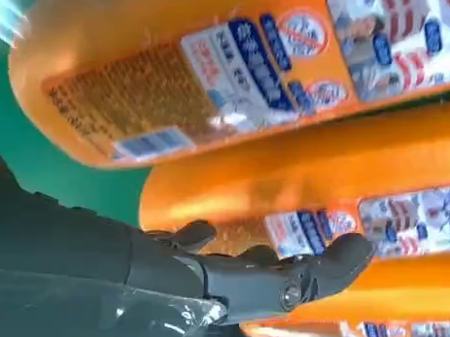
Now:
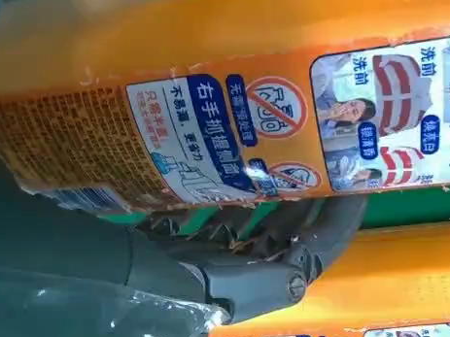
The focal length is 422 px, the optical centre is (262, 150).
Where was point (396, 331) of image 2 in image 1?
[388, 199]
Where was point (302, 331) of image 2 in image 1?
[302, 206]
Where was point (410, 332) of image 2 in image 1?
[401, 199]
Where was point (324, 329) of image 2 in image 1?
[322, 203]
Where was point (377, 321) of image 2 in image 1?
[371, 192]
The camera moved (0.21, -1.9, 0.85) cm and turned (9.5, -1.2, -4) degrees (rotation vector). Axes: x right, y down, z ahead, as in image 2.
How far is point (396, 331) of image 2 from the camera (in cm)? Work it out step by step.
In image 1: (388, 199)
Lens distortion: small
With the camera's turn undone = (388, 199) rotated by (-9.5, 1.2, 4) degrees = (396, 282)
Disparity in y = 282 - 331 = -49 px
Pixels from centre = 282 - 150 = 132 px
Depth = (focal length * move down - pixels from centre * move ahead) / disparity = (422 * (-1.9) - 132 * 0.85) / (-49) = (-801.8 - 112.2) / (-49) = -914 / (-49) = 18.7 cm
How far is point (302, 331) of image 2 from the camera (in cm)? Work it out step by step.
In image 1: (302, 206)
Lens distortion: small
With the camera's turn undone = (302, 206) rotated by (-9.5, 1.2, 4) degrees = (306, 283)
Disparity in y = 283 - 331 = -48 px
Pixels from centre = 283 - 150 = 133 px
Depth = (focal length * move down - pixels from centre * move ahead) / disparity = (422 * (-1.9) - 133 * 0.85) / (-48) = (-801.8 - 113.05) / (-48) = -914.85 / (-48) = 19.1 cm
